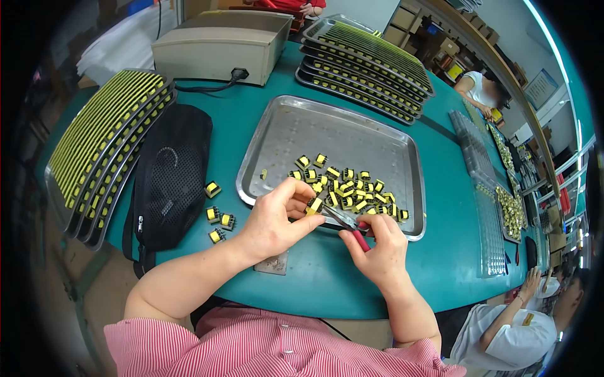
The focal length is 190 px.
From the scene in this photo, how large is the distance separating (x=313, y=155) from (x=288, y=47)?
1.596 ft

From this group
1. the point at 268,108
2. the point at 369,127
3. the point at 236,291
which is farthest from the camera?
the point at 369,127

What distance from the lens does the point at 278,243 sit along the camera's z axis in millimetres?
207

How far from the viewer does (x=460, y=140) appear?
1.863 feet

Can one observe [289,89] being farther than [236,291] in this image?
Yes

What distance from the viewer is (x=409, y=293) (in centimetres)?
23.0

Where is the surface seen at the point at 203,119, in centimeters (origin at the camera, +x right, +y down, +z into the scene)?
(-19.7, -13.7, 31.1)

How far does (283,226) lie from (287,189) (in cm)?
4.3

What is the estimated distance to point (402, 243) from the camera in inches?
9.06

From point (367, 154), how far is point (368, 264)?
0.858 feet

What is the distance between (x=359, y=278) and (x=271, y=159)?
0.266 meters

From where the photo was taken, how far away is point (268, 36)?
324 millimetres

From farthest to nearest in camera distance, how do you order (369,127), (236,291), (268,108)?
(369,127) > (268,108) > (236,291)

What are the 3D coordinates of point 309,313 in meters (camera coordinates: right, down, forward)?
(0.005, 0.192, 0.261)

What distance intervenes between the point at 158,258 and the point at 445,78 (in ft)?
10.278

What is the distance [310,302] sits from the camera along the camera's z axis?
269 mm

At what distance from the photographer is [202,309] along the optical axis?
394mm

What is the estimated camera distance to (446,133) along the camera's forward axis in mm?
569

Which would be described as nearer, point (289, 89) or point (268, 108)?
point (268, 108)

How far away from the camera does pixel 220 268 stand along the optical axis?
0.193m

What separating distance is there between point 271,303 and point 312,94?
1.576 feet

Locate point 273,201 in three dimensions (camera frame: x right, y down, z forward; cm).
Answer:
(-3.6, 1.1, 21.0)

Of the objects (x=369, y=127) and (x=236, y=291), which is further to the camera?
(x=369, y=127)
